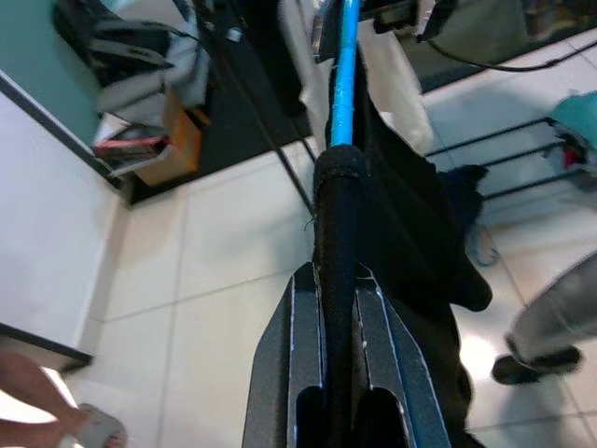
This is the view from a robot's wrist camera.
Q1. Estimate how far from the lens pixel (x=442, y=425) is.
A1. approx. 6.2 cm

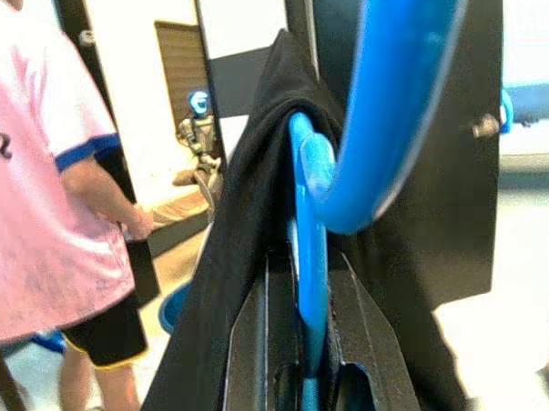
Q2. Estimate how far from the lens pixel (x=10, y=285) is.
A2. approx. 73.6 cm

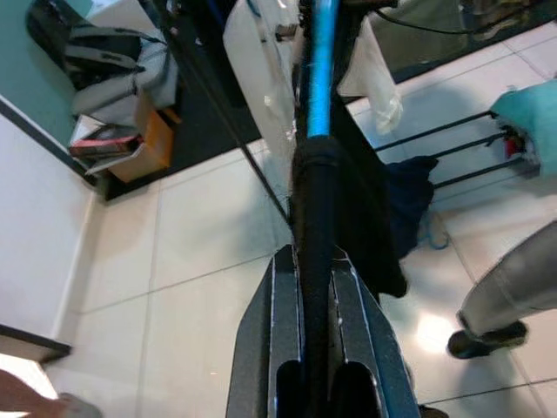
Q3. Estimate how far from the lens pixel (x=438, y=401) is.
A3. approx. 78.2 cm

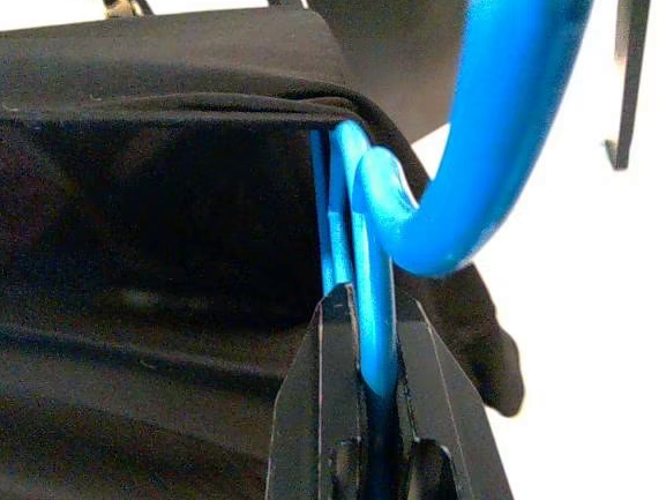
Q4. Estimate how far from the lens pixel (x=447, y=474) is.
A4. approx. 6.4 cm

